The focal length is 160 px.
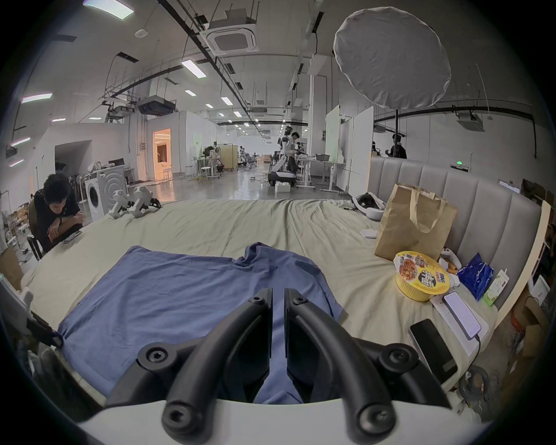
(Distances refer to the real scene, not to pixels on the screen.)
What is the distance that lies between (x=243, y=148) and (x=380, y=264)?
23.616 feet

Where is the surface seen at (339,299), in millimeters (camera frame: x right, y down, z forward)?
(138, 172, 328)

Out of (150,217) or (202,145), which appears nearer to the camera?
(150,217)

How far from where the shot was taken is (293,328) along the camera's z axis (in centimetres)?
7.7

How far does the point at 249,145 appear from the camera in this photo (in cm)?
666.9

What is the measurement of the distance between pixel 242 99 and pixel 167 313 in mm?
8404

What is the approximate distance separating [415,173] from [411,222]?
443 mm

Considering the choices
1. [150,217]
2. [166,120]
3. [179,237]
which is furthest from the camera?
[166,120]

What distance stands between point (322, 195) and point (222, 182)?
3047 mm

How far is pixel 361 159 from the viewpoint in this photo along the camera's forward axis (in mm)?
2582

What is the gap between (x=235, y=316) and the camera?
70 millimetres

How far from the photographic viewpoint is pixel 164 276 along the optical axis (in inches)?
13.96

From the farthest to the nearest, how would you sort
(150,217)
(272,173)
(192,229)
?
(272,173) > (150,217) > (192,229)

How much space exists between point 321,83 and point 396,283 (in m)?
6.650

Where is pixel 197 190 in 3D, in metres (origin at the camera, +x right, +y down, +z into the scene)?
(-2.080, -0.841, 3.895)

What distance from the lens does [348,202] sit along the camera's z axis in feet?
3.424

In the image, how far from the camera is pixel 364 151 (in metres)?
2.470

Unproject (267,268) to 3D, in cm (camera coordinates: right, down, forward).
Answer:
(-2.7, 11.5, 40.6)

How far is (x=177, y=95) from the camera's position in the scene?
4665mm

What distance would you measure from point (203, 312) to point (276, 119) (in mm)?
7873

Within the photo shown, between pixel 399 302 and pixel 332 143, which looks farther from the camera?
pixel 332 143

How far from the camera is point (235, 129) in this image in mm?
6424

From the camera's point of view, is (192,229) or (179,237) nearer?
(179,237)
